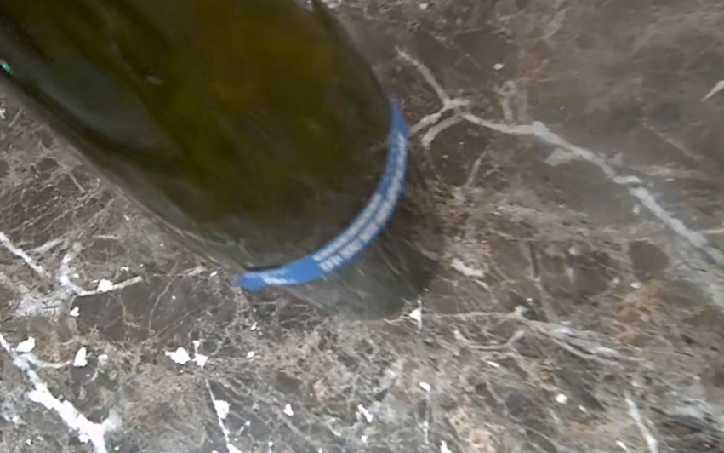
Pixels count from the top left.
What's the depth to the spot at pixel (377, 347)? 28 centimetres
Compute the depth of the spot at pixel (279, 296) in camera coordinates. 30 centimetres
Tell me how far into the scene the spot at pixel (14, 163) sits, measured from the camera. 36 centimetres
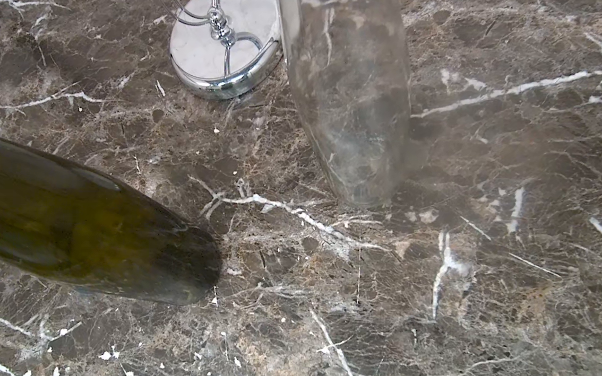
What's the depth to the spot at pixel (62, 27)? 54 centimetres
Compute the depth of the spot at pixel (490, 24) in camera coordinates. 37 centimetres
Tell me how far into the scene the spot at pixel (195, 164) sits, measured from the camera. 40 centimetres
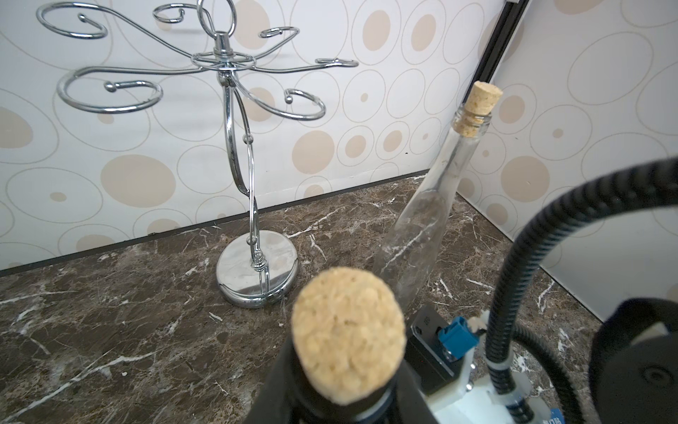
What's the depth to the spot at pixel (220, 384)? 32 centimetres
Compute the depth of the spot at pixel (221, 373) in camera coordinates. 33 centimetres
Tell me how far into the scene the spot at pixel (618, 43) sits, measured from the camera. 40 centimetres
